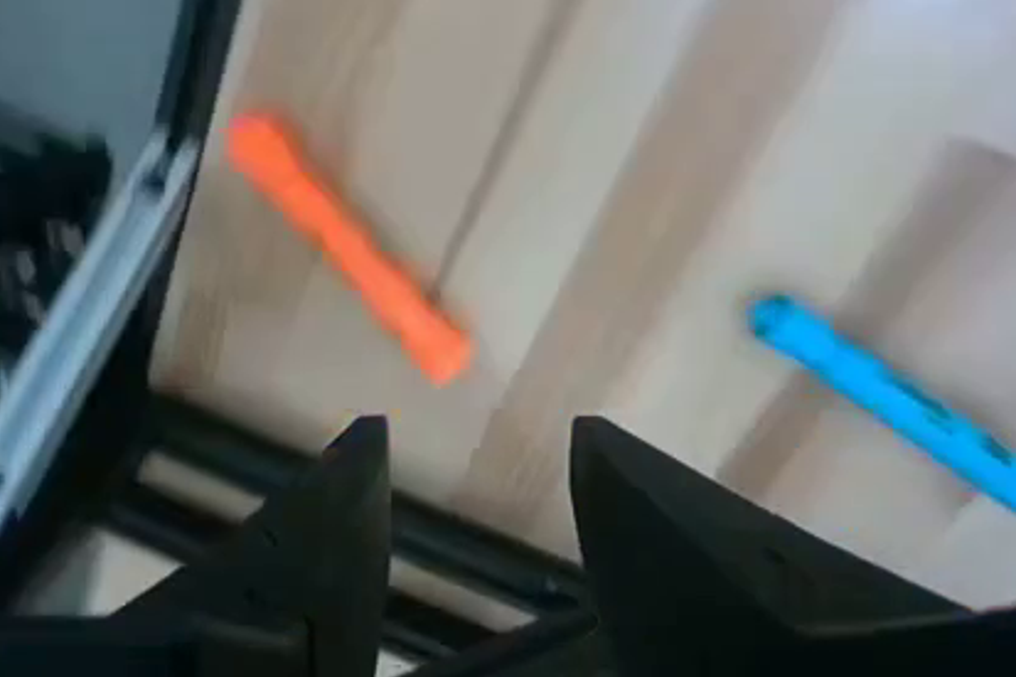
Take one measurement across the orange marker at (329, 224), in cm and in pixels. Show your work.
Actual span ≈ 12.2 cm
Opposite edges: (234, 120), (462, 368)
Span in pixels = √((462 − 234)² + (368 − 120)²) = 337 px
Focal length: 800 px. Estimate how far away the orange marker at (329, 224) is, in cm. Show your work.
Depth = focal length × actual span ÷ span in pixels = 800 × 12.2 ÷ 337 = 29.0 cm
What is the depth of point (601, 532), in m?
0.092
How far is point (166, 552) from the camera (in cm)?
35.3
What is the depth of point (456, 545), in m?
0.330
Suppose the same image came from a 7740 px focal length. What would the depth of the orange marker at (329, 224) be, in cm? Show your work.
Depth = focal length × actual span ÷ span in pixels = 7740 × 12.2 ÷ 337 = 280.2 cm
